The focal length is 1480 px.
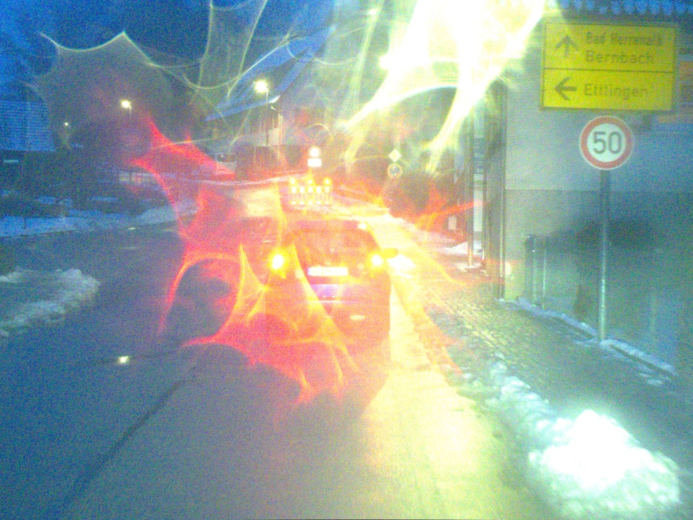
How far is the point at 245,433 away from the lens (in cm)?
1084

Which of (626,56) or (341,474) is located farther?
(626,56)

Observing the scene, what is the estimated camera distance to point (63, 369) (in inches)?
587

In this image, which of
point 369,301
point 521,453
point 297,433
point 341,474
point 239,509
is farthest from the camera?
point 369,301

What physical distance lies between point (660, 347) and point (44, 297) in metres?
12.3

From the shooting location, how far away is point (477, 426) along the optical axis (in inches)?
443

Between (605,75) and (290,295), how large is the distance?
5.07 meters

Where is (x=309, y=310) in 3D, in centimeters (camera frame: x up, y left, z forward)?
(-64, 47, 1892)

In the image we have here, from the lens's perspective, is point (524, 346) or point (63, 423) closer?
point (63, 423)

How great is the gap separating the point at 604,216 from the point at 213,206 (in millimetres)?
5118

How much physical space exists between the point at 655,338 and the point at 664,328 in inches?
62.6

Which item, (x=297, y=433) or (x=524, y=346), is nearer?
(x=297, y=433)

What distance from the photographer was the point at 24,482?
8.81 metres

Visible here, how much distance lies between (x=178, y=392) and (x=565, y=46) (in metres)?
6.04

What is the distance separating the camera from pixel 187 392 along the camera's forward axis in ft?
43.3

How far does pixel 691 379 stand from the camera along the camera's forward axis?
12872 millimetres

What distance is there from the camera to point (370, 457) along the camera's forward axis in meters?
9.66

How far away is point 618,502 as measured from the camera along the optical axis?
7.74 m

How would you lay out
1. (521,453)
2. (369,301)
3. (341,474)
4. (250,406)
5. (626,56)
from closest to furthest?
(341,474), (521,453), (250,406), (626,56), (369,301)

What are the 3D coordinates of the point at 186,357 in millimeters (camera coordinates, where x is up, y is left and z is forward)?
(-1063, 1757, 16289)

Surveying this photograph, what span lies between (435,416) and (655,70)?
611 centimetres

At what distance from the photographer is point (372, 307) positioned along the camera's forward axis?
18.9 m

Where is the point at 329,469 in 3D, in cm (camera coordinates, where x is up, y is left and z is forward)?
(-130, 11, 926)
